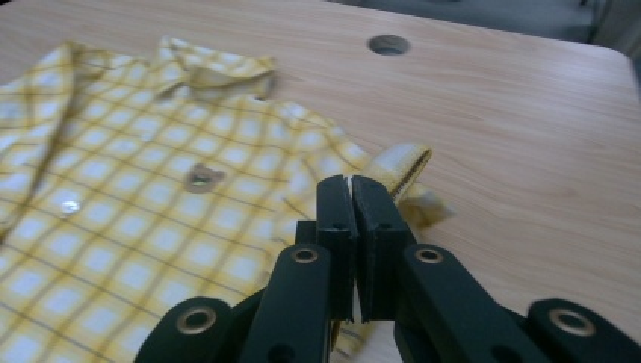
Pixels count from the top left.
Is the point at x=306, y=188 more distant from the camera than 22 inches?
No.
Is the point at x=330, y=127 more distant from the camera than 14 inches?
No.
Is the point at x=523, y=46 more distant from the camera than 22 inches?
No.
Is the point at x=510, y=279 more distant from the camera than 10 inches?
No.
